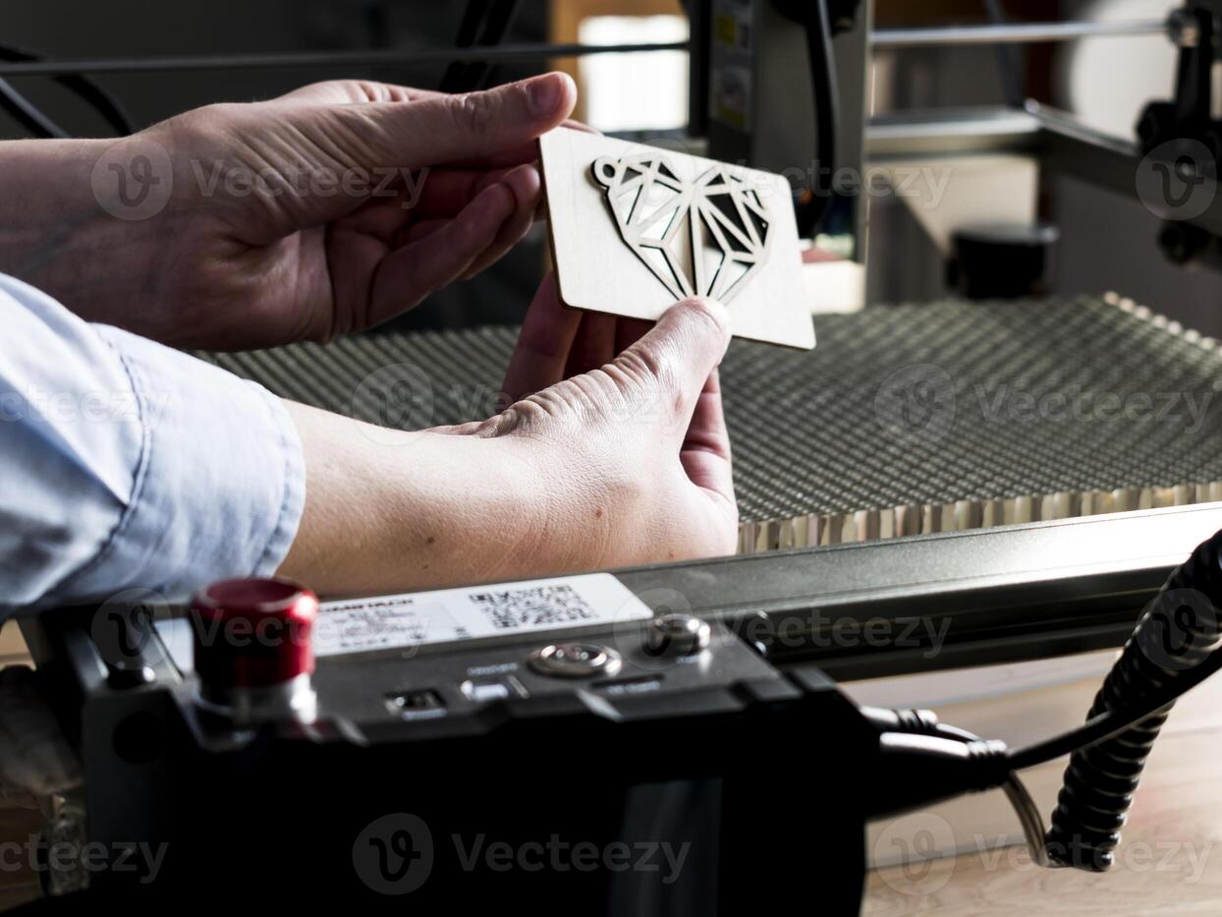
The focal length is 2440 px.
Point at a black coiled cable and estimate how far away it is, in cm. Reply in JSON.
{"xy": [1152, 676], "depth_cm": 85.4}
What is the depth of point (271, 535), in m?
0.851
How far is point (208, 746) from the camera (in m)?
0.724
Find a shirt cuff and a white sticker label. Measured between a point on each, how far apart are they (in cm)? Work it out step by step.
Shirt cuff: pixel (199, 479), depth: about 82.3 cm
White sticker label: pixel (471, 614), depth: about 83.7 cm
Gap in the image plane: about 10.2 cm
Depth gap = 83.7 - 82.3 = 1.4 cm
Straight-line distance = sqrt(gap in the image plane^2 + depth gap^2) = sqrt(10.2^2 + 1.4^2) = 10.3 cm
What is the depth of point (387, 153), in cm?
124.4
